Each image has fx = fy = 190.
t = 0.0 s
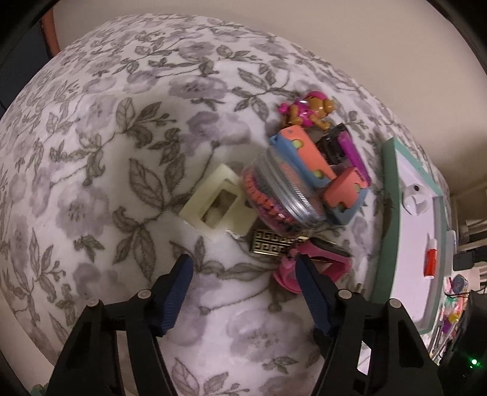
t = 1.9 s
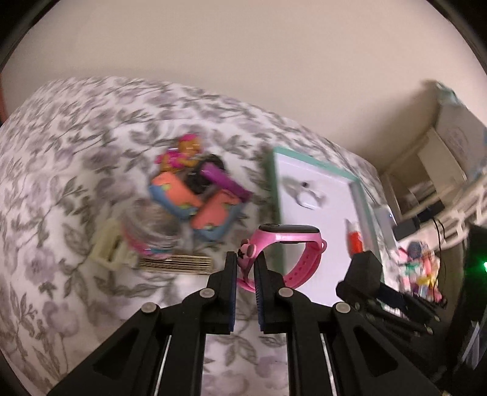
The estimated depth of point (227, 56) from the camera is 331 millimetres.
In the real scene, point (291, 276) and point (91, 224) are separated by 240 millimetres, point to point.
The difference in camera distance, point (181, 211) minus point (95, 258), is 70 millimetres.
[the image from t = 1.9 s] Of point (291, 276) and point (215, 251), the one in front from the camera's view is point (291, 276).
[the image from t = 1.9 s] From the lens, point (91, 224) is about 183 millimetres away.
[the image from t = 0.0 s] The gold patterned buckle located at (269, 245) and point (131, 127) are 185 millimetres apart.
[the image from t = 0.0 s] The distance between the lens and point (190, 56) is 208 millimetres.
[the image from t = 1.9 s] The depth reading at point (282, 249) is 228 millimetres.
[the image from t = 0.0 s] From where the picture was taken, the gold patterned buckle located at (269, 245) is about 149 millimetres away.
